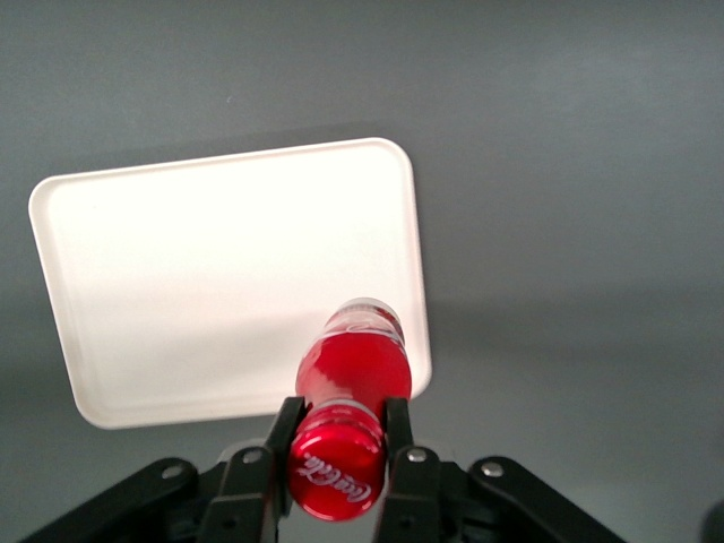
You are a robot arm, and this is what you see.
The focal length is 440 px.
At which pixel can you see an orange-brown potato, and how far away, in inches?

The camera can't see the orange-brown potato from here.

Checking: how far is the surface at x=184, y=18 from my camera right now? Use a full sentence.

Measured from the camera, the surface at x=184, y=18 is 15.7 in away.

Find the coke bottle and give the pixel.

x=352, y=367

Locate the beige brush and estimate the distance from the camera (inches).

This image doesn't seem to have a beige brush in it.

